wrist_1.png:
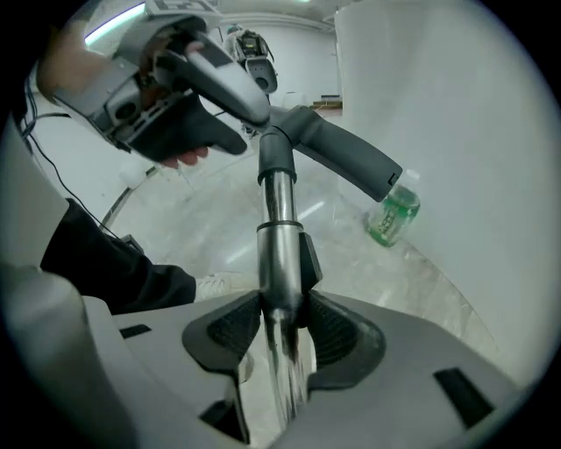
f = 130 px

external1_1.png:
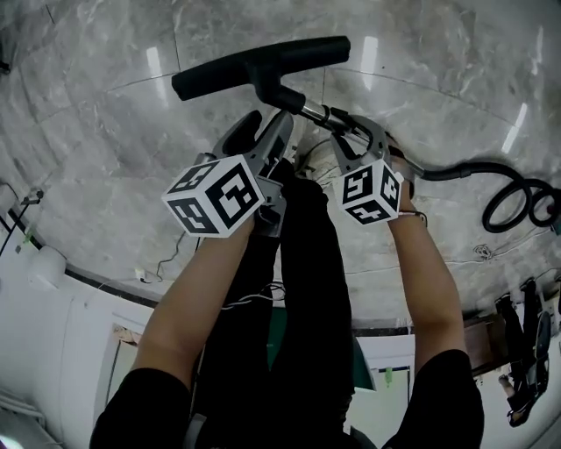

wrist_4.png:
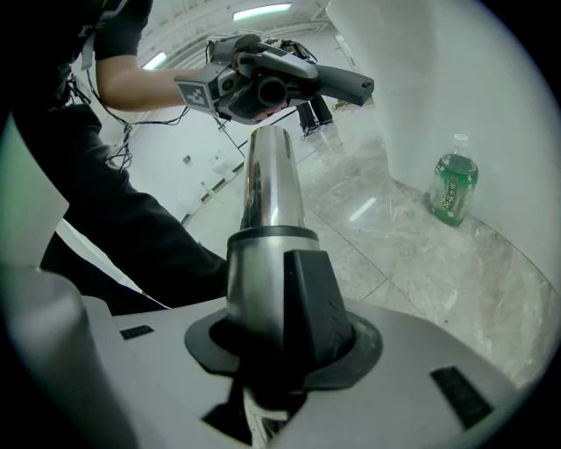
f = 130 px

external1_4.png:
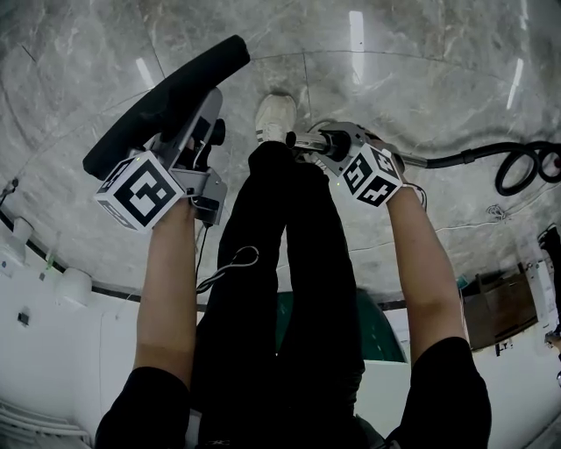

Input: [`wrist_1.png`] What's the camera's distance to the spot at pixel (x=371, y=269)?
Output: Close to 30.3cm.
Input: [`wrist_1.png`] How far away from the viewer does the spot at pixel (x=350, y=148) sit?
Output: Somewhere near 12.3cm.
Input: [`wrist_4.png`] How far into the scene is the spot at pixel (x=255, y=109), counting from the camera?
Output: I'd say 16.3cm.
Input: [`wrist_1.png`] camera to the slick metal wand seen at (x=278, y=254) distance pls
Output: 9.8cm or so.
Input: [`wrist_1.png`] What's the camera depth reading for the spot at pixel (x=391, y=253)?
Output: 31.5cm from the camera.
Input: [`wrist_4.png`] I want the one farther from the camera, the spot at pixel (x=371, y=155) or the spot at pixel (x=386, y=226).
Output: the spot at pixel (x=371, y=155)
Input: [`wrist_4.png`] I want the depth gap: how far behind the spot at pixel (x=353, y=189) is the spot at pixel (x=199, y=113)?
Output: 170.5cm farther.
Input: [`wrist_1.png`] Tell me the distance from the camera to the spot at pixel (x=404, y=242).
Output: The spot at pixel (x=404, y=242) sits about 32.2cm away.
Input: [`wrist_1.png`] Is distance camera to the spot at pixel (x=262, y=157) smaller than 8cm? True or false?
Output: false
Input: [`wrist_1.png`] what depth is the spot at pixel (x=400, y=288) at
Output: 25.5cm or so.
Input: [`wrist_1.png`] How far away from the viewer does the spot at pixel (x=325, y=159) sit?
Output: Estimated at 13.7cm.
